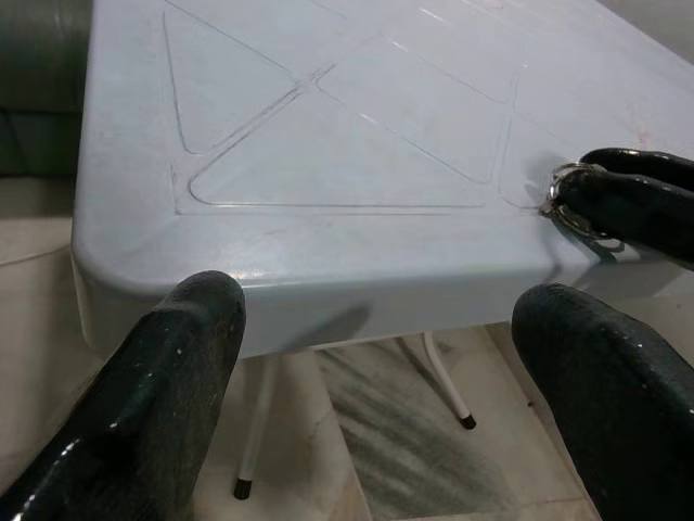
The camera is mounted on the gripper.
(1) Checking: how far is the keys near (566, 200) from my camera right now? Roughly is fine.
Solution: 22 cm
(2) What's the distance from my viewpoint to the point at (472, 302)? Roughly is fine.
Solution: 20 cm
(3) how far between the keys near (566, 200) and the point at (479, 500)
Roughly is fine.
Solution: 84 cm
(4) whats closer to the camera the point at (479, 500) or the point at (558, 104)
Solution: The point at (558, 104)
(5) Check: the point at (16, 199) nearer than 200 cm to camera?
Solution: Yes
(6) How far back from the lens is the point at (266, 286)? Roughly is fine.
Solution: 14 cm
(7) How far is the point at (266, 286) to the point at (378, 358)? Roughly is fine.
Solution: 88 cm
